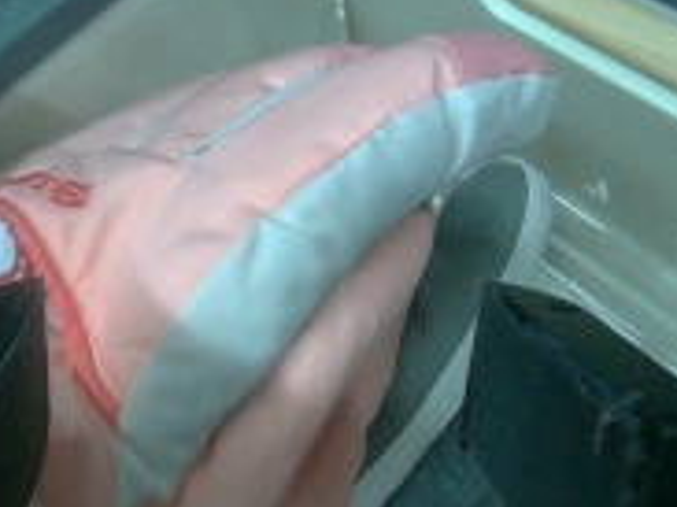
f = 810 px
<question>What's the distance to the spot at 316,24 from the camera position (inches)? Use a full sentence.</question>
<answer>The distance between the lens and the spot at 316,24 is 9.9 inches.</answer>
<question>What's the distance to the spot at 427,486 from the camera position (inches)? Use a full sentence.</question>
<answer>The distance between the lens and the spot at 427,486 is 7.4 inches.</answer>
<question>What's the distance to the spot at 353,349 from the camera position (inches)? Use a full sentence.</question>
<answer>The distance between the lens and the spot at 353,349 is 5.2 inches.</answer>
